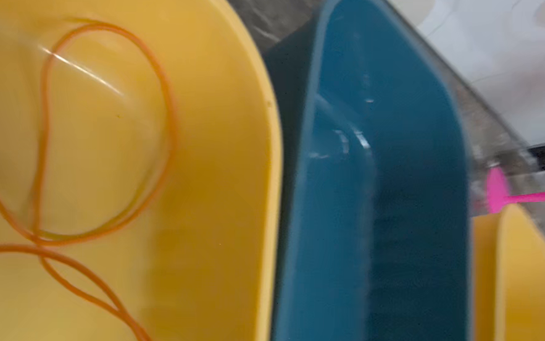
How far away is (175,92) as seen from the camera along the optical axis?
0.169 metres

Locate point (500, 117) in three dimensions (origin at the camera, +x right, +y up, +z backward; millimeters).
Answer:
(313, 66, -677)

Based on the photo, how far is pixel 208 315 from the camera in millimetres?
144

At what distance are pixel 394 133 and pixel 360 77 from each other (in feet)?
0.174

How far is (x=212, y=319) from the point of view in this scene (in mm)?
143

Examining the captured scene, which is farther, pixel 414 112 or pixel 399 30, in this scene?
pixel 414 112

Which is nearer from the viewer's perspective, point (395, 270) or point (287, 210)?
point (287, 210)

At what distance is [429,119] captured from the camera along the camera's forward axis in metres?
0.295

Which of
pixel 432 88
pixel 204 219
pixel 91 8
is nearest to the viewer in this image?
pixel 91 8

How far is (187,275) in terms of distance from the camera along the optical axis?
0.513 ft

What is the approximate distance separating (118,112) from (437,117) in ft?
0.676

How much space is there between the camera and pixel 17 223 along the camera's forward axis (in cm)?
13.4

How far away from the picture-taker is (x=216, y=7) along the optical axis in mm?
141

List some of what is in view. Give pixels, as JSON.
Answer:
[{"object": "thin orange wire", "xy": [44, 236]}]

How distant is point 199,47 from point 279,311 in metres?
0.092

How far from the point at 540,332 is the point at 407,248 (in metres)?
0.212

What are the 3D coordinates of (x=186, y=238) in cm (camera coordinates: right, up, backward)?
(-3.6, -2.6, -16.3)

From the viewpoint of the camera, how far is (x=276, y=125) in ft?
0.505
